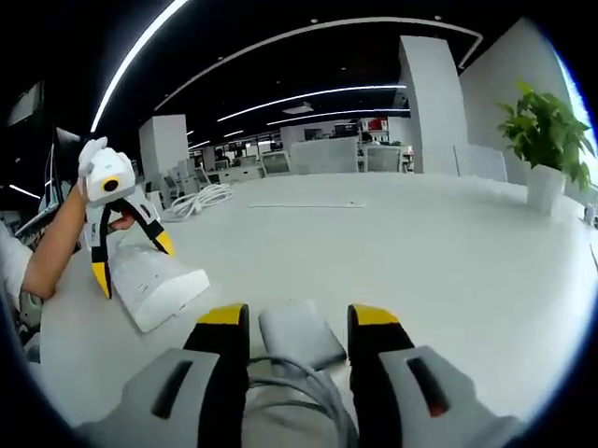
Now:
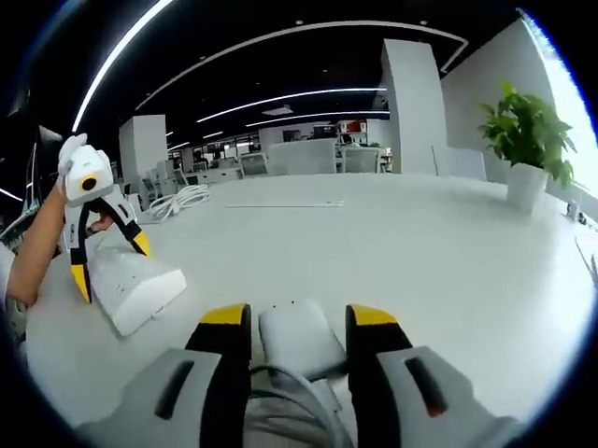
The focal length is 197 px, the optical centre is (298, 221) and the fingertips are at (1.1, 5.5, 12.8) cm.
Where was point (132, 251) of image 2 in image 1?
[154, 249]
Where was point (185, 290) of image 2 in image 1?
[207, 289]
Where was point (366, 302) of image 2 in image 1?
[369, 302]
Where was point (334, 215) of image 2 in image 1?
[352, 216]
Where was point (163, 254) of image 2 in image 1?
[185, 252]
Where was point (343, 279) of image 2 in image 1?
[356, 280]
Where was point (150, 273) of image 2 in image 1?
[173, 273]
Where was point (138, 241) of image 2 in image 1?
[161, 240]
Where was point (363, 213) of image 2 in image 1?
[383, 214]
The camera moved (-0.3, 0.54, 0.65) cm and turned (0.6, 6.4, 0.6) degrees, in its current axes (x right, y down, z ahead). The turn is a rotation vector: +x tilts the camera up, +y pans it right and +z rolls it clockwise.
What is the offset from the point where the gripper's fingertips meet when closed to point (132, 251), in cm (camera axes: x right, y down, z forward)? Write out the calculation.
Same point in image 1: (154, 249)
Lens distortion: too large to triangulate
Depth by eye ≈ 19.9 cm
Right of the camera ≈ -23.1 cm
Down from the camera ≈ 4.2 cm
Offset = (right, down, depth) - fingertips = (-23.1, 4.2, 19.9) - (1.1, 5.5, 12.8) = (-24.2, -1.3, 7.1) cm
Between the fingers? no
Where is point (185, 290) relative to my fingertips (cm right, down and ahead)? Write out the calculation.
Same point in image 1: (207, 289)
Lens distortion: too large to triangulate
Depth by eye ≈ 16.9 cm
Right of the camera ≈ -11.6 cm
Down from the camera ≈ 7.1 cm
Offset = (right, down, depth) - fingertips = (-11.6, 7.1, 16.9) - (1.1, 5.5, 12.8) = (-12.7, 1.6, 4.1) cm
Between the fingers? no
